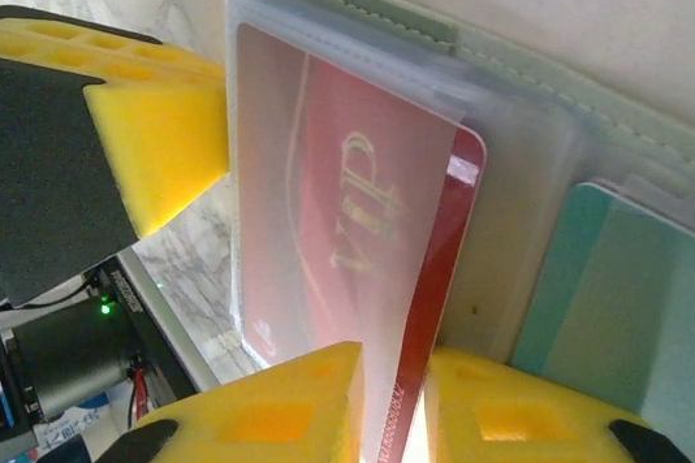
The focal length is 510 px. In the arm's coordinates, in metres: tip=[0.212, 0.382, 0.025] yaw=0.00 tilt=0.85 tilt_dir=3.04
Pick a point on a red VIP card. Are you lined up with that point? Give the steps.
Red VIP card: at (353, 207)
Where the gripper would land if lowered straight down: (395, 369)
Offset right in the image ≈ -0.009 m
Offset up in the image ≈ 0.029 m
Image right, in the arm's axes = (cos(yaw), sin(yaw)) = (cos(0.00), sin(0.00)) = (1.000, 0.000)
Image up, in the arm's axes = (-sin(yaw), cos(yaw)) = (0.000, 1.000)
Move = offset right × image right + offset up × image up = -0.009 × (1.000, 0.000) + 0.029 × (0.000, 1.000) = (-0.009, 0.029) m
Goal = tip + move = (0.212, 0.382) + (-0.009, 0.029) = (0.203, 0.411) m
Distance to move = √((-0.009)² + 0.029²) = 0.030 m
Lined up (within 0.02 m)? 0.030 ≥ 0.02, so no
